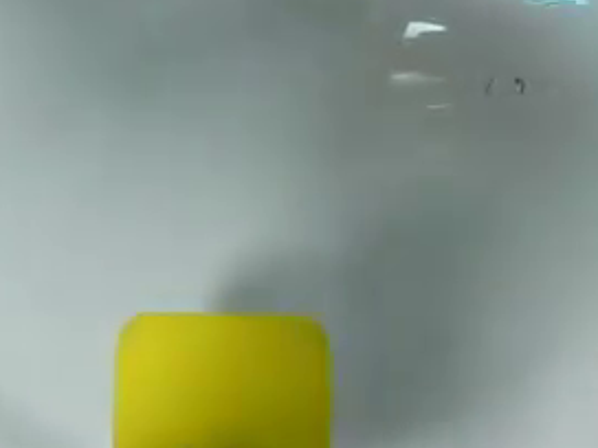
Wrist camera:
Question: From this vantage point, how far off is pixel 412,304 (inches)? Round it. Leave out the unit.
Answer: 7

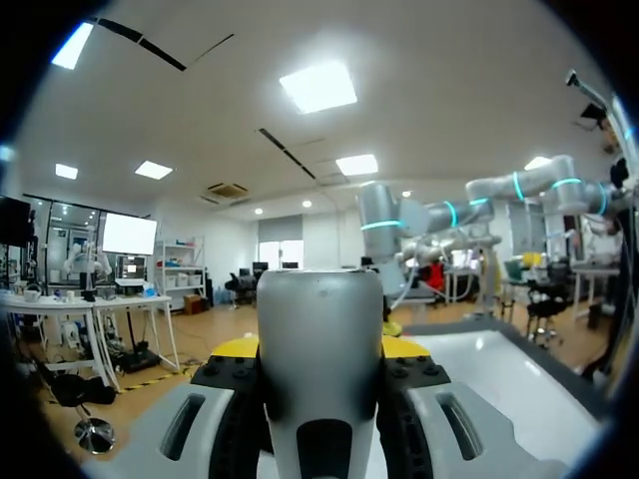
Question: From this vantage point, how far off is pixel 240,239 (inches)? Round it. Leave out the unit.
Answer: 219

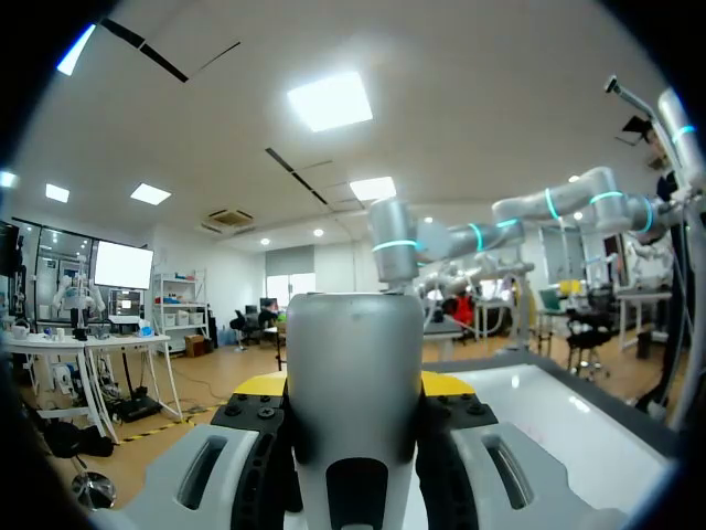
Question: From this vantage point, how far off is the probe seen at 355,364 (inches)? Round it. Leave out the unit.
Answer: 3

